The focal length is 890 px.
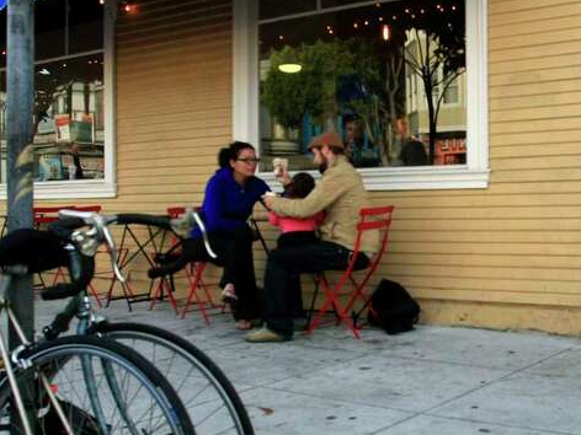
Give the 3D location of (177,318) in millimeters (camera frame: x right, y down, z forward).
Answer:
(-923, 857, 7770)

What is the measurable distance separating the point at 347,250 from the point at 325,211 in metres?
0.37

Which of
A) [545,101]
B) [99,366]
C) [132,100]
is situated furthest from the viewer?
[132,100]

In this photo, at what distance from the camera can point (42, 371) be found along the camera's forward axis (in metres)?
2.58

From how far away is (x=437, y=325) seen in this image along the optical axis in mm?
6744

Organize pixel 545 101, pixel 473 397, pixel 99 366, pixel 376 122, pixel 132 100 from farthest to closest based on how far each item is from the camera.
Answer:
pixel 132 100, pixel 376 122, pixel 545 101, pixel 473 397, pixel 99 366

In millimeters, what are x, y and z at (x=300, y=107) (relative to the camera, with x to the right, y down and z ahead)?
(108, -985, 7994)

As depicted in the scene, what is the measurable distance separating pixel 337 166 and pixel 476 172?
103cm

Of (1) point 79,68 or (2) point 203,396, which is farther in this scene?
(1) point 79,68

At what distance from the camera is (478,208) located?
6.48 m

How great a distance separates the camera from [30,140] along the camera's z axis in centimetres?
302

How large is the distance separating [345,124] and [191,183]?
182 cm

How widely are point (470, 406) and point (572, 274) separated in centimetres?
184

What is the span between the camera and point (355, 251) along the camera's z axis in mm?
6492

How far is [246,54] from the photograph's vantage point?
27.1ft

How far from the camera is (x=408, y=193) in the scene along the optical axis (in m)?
6.95

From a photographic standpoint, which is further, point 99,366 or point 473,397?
point 473,397

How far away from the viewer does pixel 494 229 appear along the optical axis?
6382 millimetres

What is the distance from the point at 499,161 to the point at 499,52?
2.65 ft

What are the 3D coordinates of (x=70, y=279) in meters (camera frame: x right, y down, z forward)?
(-0.62, 0.18, 2.70)

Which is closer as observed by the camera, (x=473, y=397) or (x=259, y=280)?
(x=473, y=397)

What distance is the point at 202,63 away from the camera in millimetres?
8661

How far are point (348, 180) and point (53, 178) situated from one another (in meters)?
4.90
